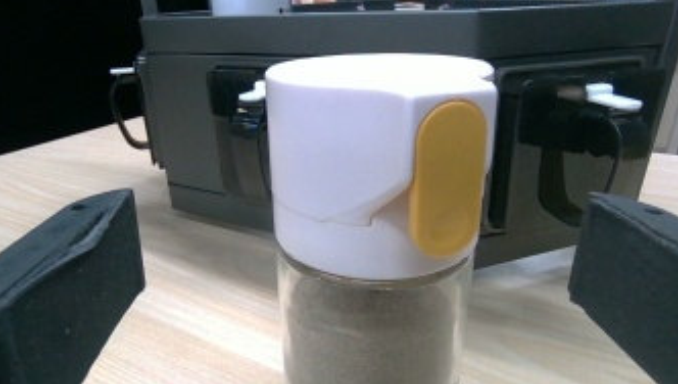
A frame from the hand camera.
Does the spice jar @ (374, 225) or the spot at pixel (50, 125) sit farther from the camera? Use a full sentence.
Between the spot at pixel (50, 125) and the spice jar @ (374, 225), the one that lies farther from the camera is the spot at pixel (50, 125).
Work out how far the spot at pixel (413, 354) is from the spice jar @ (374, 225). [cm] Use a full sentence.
A straight line from the spot at pixel (413, 354) to the spice jar @ (374, 225) would be 4.7 centimetres long.
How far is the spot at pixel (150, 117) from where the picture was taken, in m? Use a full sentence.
Measured from the camera, the spot at pixel (150, 117) is 0.303 metres away.
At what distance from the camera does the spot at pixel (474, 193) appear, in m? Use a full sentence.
The estimated depth of the spot at pixel (474, 193) from the camera is 0.097 metres.
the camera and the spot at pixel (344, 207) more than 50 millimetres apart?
Yes
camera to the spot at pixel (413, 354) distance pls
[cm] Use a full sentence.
The spot at pixel (413, 354) appears at a camera distance of 12.9 centimetres.
